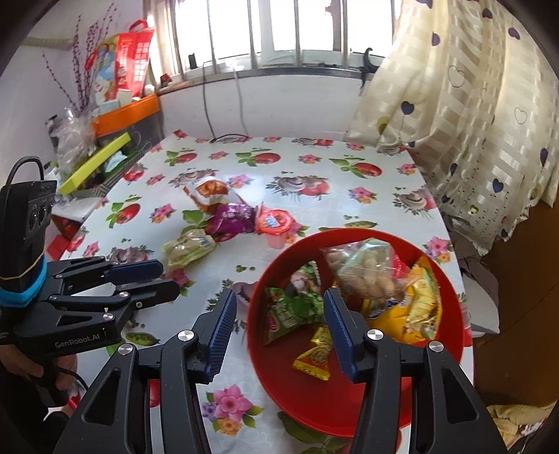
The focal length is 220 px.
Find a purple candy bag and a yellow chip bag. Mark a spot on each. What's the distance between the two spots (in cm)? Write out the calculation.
Purple candy bag: pixel (233, 218), depth ≈ 27.6 cm
Yellow chip bag: pixel (410, 320), depth ≈ 12.9 cm
Gap in the image plane ≈ 17.8 cm
Depth gap = 27.6 - 12.9 = 14.7 cm
Distance = √(gap in the image plane² + depth gap²) = √(17.8² + 14.7²) = 23.1 cm
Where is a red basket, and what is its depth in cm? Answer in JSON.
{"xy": [328, 407], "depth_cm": 13.4}
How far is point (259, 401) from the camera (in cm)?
14.8
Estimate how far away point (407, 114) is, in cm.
43.6
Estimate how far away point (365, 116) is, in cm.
46.2
